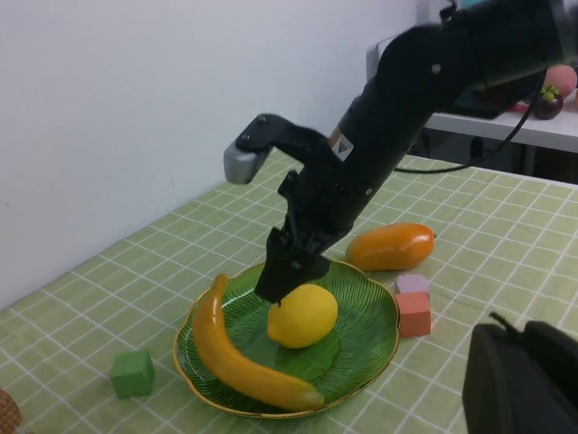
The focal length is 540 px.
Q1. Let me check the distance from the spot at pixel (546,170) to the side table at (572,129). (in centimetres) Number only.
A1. 11.2

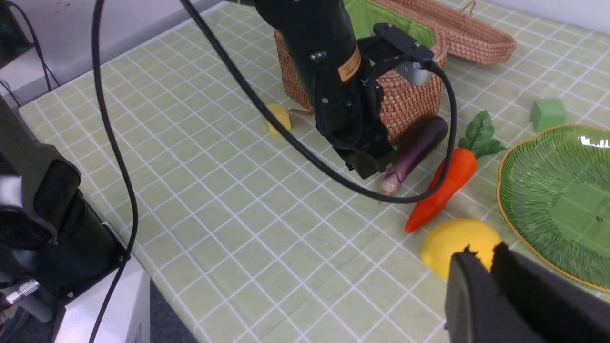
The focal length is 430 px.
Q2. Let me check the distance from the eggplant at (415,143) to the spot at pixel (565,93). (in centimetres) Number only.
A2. 27.8

